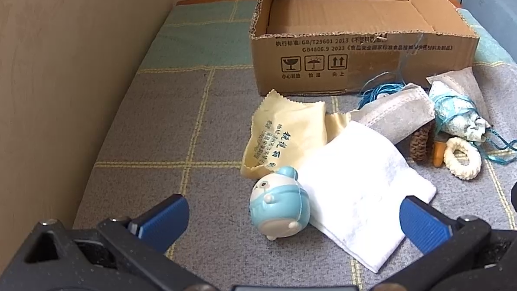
deeper object, the cardboard box vs the blue toy	the cardboard box
true width of the blue toy	4.5 centimeters
the blue toy at (279, 203) to the cardboard box at (364, 56) dist	18.1 centimeters
